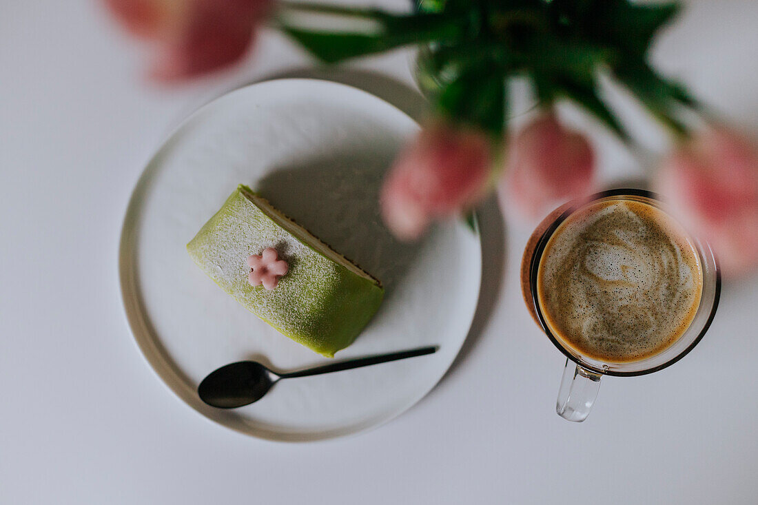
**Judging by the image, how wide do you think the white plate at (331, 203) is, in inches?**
8.0in

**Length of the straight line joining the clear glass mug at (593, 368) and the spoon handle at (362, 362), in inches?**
4.9in

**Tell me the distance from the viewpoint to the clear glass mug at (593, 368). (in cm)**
31.3cm

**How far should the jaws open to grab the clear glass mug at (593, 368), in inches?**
3.6in

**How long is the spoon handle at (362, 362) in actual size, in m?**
0.090m

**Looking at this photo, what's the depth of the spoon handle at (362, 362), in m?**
0.361m

